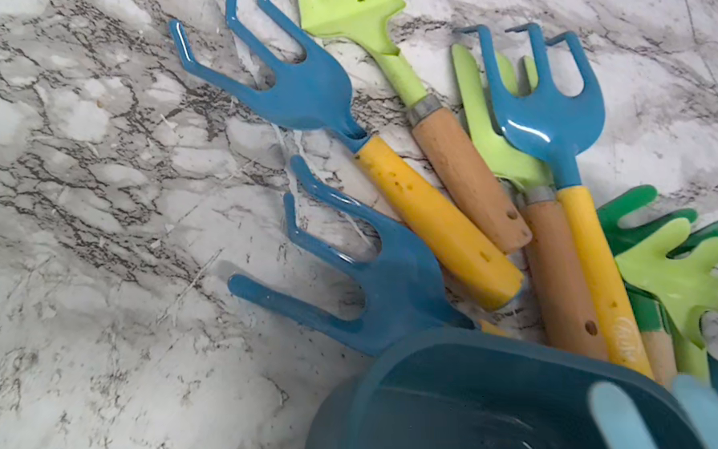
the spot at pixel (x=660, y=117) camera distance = 41.8 cm.
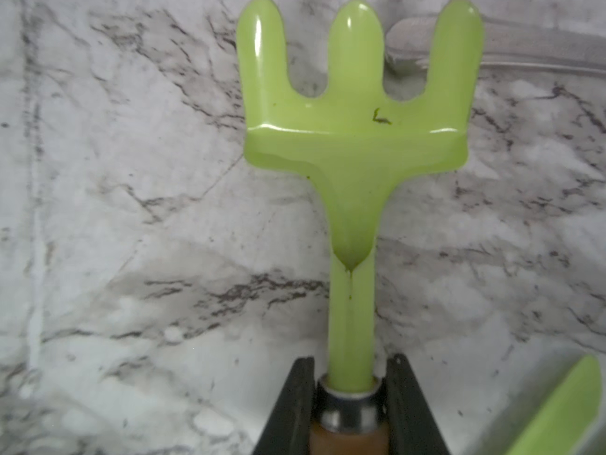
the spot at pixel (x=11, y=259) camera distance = 12.3 cm.
